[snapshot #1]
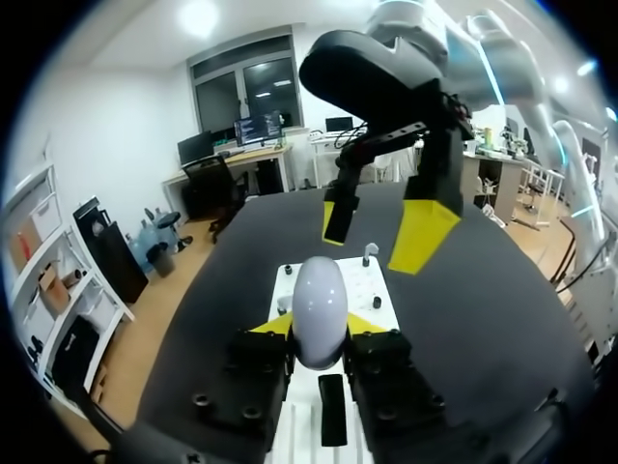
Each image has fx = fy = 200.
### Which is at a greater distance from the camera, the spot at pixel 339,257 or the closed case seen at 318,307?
the spot at pixel 339,257

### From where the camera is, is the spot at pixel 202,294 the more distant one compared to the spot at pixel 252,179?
no

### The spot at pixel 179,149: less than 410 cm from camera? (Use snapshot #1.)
yes

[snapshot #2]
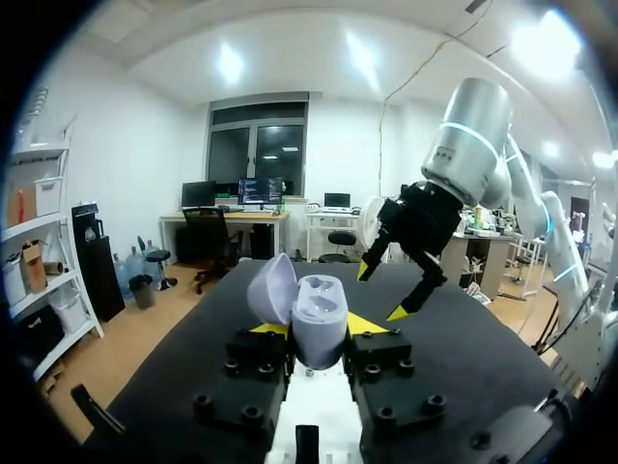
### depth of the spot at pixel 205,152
278.9 cm

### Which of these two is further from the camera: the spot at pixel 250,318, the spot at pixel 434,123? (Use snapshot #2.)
the spot at pixel 434,123

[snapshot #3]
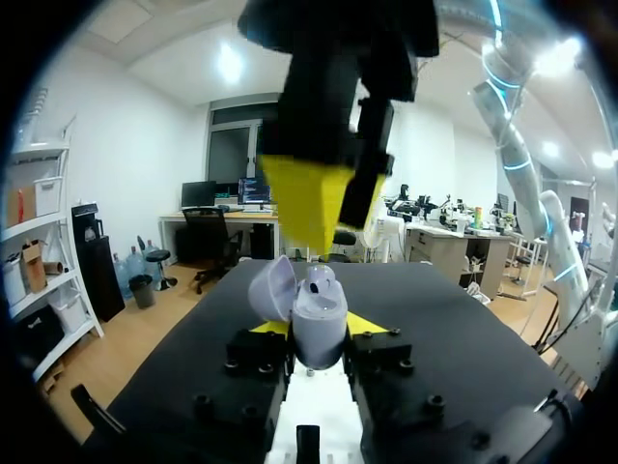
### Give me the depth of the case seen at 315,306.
9.0 cm

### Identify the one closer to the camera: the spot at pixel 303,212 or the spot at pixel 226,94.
the spot at pixel 303,212

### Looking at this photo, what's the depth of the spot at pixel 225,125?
273.5 cm

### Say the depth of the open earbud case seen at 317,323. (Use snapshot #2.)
7.9 cm

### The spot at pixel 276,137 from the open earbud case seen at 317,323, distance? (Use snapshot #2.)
317.4 cm

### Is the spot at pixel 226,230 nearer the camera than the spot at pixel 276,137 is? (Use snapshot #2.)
yes

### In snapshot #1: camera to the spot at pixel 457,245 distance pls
32.1 cm

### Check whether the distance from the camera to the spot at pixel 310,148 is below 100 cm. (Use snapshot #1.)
no

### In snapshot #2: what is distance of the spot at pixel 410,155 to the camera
245.5 cm

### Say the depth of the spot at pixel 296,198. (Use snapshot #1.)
60.4 cm

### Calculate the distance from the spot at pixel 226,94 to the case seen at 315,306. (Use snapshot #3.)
333.8 cm

